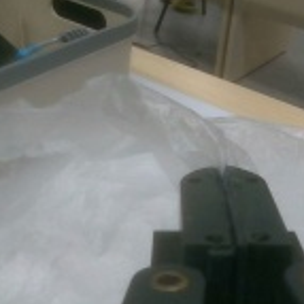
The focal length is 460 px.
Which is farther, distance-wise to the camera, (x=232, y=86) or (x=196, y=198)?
(x=232, y=86)

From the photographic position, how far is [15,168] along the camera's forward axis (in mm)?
380

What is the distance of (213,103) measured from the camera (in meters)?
0.51

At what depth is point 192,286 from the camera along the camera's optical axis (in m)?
0.07

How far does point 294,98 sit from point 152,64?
1.51 meters

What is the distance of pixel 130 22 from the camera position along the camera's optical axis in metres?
0.42

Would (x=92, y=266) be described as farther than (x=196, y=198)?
Yes

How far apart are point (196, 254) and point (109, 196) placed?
27.8 cm

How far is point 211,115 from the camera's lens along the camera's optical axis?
46.7 cm

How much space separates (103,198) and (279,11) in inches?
58.61

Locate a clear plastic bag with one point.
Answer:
[47, 239]

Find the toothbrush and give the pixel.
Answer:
(47, 43)

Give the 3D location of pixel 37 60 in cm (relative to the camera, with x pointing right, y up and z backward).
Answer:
(-8.3, 6.7, -34.8)

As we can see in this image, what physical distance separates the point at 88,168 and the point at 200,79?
0.745 feet

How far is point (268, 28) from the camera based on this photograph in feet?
6.70

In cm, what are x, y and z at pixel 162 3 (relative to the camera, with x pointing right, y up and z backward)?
(6.7, 86.1, -272.6)

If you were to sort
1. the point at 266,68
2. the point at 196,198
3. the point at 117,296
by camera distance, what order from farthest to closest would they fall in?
the point at 266,68 → the point at 117,296 → the point at 196,198

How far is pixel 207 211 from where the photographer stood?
9.2 centimetres

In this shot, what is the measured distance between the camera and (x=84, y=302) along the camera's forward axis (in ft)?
0.91
